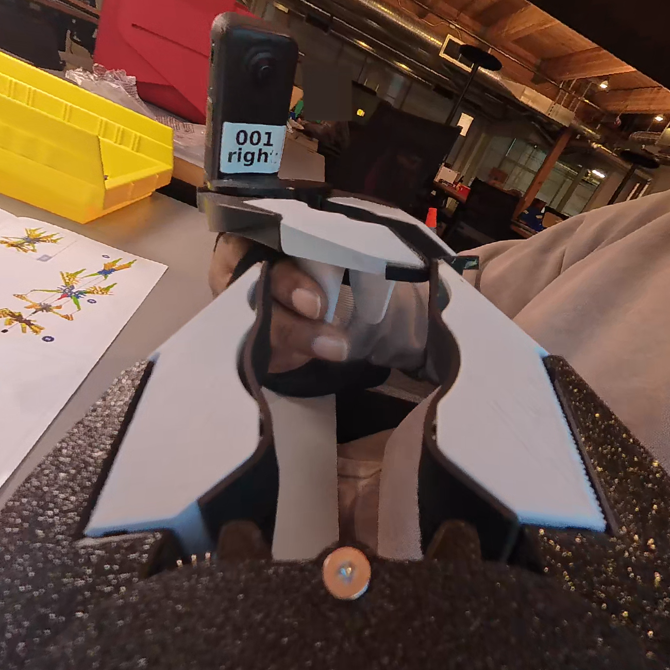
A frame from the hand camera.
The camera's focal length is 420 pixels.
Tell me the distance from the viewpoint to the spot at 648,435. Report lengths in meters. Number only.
0.198

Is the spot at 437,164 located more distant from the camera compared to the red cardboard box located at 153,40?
Yes.

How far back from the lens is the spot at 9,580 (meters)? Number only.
0.060

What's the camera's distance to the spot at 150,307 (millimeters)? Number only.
388

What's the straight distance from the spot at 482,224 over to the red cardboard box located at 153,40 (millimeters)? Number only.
3316

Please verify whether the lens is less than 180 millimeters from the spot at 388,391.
No.

